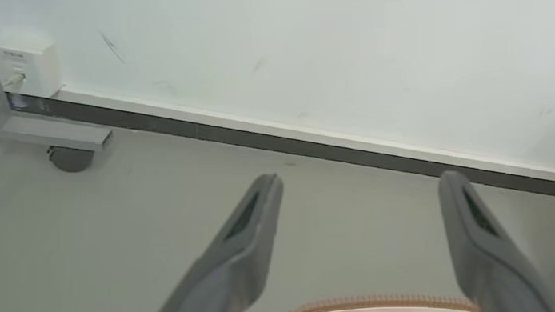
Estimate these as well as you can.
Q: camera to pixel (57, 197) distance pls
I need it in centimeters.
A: 70.7
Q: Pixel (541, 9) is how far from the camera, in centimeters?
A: 57.5
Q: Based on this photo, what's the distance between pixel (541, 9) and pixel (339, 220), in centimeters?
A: 50.4
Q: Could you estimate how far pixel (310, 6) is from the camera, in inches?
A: 25.5
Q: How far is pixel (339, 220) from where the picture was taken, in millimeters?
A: 707
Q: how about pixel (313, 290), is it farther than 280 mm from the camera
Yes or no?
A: Yes.
